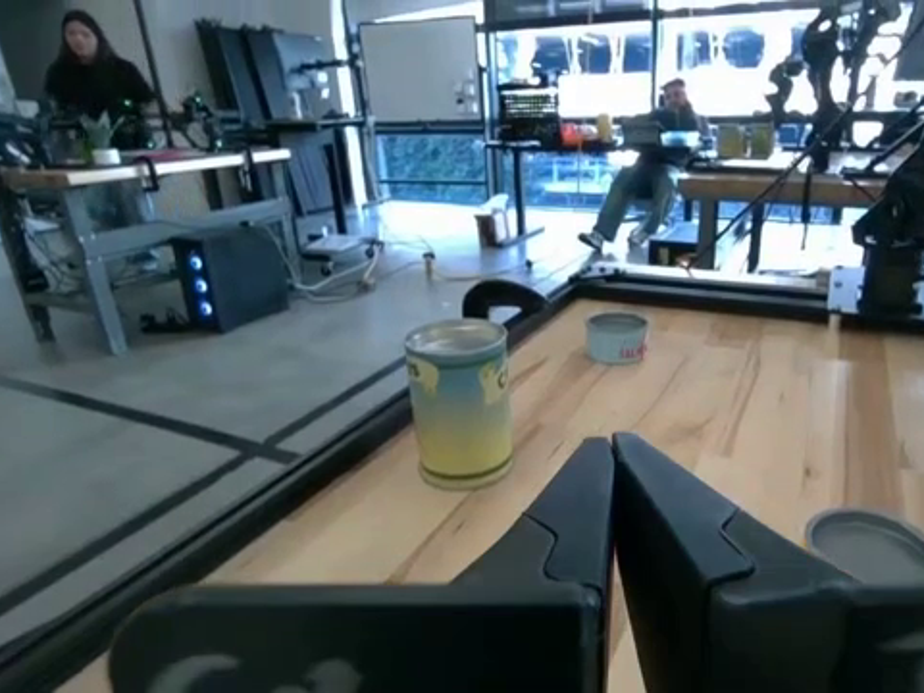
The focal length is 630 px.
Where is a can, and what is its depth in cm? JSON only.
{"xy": [457, 347], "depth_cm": 39.7}
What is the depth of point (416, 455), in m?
0.463
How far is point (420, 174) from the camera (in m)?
5.412
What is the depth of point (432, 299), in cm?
366.9
